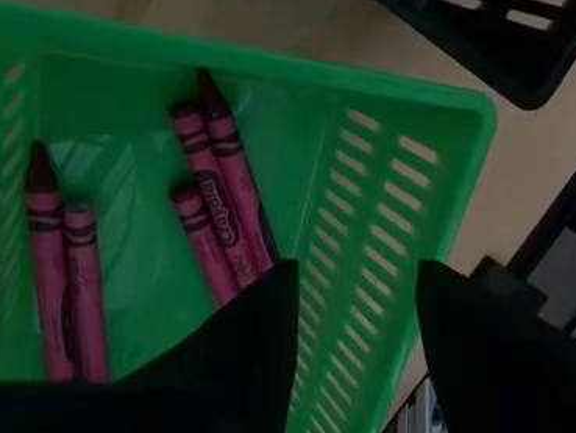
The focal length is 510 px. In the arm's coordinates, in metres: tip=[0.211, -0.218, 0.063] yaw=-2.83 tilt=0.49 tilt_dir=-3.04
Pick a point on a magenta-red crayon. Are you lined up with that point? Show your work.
Magenta-red crayon: pixel (184, 193)
Spot straight below the gripper: (259, 183)
Offset right in the image: about -0.023 m
Offset up in the image: about 0.000 m
Image right, in the arm's axes = (cos(yaw), sin(yaw)) = (cos(-2.83), sin(-2.83)) = (-0.952, -0.307)
Image up, in the arm's axes = (-sin(yaw), cos(yaw)) = (0.307, -0.952)
Move = offset right * image right + offset up * image up = -0.023 * (-0.952, -0.307) + 0.000 * (0.307, -0.952) = (0.022, 0.007) m
Target = tip + move = (0.211, -0.218) + (0.022, 0.007) = (0.233, -0.211) m
Distance to move = sqrt(0.022^2 + 0.007^2) = 0.023 m
Lined up (within 0.02 m)? 0.023 >= 0.02, so no
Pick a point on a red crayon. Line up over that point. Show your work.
Red crayon: pixel (81, 222)
Spot straight below the gripper: (259, 183)
Offset right in the image: about -0.052 m
Offset up in the image: about -0.002 m
Image right, in the arm's axes = (cos(yaw), sin(yaw)) = (cos(-2.83), sin(-2.83)) = (-0.952, -0.307)
Image up, in the arm's axes = (-sin(yaw), cos(yaw)) = (0.307, -0.952)
Move = offset right * image right + offset up * image up = -0.052 * (-0.952, -0.307) + (-0.002) * (0.307, -0.952) = (0.049, 0.018) m
Target = tip + move = (0.211, -0.218) + (0.049, 0.018) = (0.260, -0.200) m
Distance to move = sqrt(0.049^2 + 0.018^2) = 0.052 m
Lined up already (within 0.02 m)? 0.052 >= 0.02, so no
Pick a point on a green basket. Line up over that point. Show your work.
Green basket: pixel (366, 139)
Spot straight below the gripper: (259, 183)
Offset right in the image: about 0.031 m
Offset up in the image: about 0.013 m
Image right, in the arm's axes = (cos(yaw), sin(yaw)) = (cos(-2.83), sin(-2.83)) = (-0.952, -0.307)
Image up, in the arm's axes = (-sin(yaw), cos(yaw)) = (0.307, -0.952)
Move = offset right * image right + offset up * image up = 0.031 * (-0.952, -0.307) + 0.013 * (0.307, -0.952) = (-0.026, -0.022) m
Target = tip + move = (0.211, -0.218) + (-0.026, -0.022) = (0.185, -0.240) m
Distance to move = sqrt((-0.026)^2 + (-0.022)^2) = 0.034 m
Lined up already (within 0.02 m)? 0.034 >= 0.02, so no
